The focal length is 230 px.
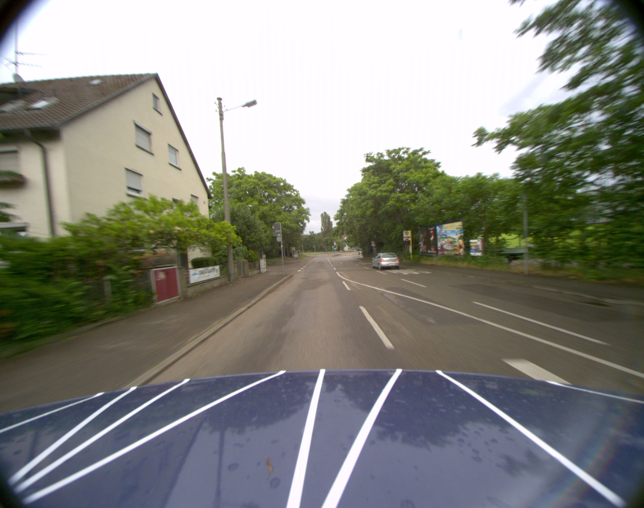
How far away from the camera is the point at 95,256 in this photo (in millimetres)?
5728

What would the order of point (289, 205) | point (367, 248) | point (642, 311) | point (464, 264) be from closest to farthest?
point (642, 311), point (464, 264), point (289, 205), point (367, 248)

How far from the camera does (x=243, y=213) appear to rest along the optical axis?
1830cm

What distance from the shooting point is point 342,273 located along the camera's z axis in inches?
719

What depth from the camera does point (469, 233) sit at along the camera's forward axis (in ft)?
49.4

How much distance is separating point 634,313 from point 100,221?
1656 centimetres

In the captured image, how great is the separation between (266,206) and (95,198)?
81.4ft

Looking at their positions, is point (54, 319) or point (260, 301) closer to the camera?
point (54, 319)

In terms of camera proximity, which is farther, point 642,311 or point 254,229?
point 254,229

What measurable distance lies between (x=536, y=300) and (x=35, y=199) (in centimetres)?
1750

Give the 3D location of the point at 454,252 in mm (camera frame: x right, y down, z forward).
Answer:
(9823, -294, 16940)

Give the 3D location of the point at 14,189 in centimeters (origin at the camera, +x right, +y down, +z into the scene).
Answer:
(-1093, -238, 800)

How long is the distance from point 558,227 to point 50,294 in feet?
50.3

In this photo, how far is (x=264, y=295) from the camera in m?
8.89

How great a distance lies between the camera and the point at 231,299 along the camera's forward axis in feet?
27.8

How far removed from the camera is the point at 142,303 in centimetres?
664

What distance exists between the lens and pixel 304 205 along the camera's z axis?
37.2 m

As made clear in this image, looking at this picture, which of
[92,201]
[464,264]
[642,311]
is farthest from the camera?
[464,264]

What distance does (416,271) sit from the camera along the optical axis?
17.9m

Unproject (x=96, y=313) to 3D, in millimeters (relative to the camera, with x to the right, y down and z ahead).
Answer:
(-5314, 1333, 5287)

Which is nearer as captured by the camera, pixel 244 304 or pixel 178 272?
pixel 244 304

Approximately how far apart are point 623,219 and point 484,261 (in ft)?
19.9

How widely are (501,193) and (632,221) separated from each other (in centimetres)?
477
